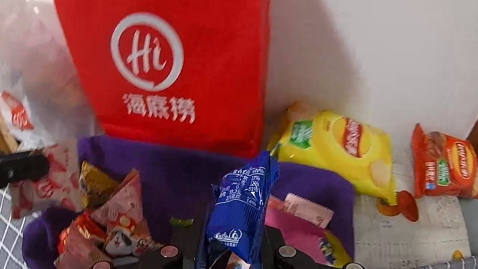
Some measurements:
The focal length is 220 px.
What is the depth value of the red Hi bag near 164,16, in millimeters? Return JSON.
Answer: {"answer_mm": 157}
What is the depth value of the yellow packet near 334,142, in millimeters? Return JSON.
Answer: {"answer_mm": 256}
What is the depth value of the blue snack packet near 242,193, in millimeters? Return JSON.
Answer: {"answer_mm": 94}
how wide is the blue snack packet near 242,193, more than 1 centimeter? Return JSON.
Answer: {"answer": true}
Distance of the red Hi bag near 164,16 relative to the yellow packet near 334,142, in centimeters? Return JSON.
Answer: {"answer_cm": 23.5}
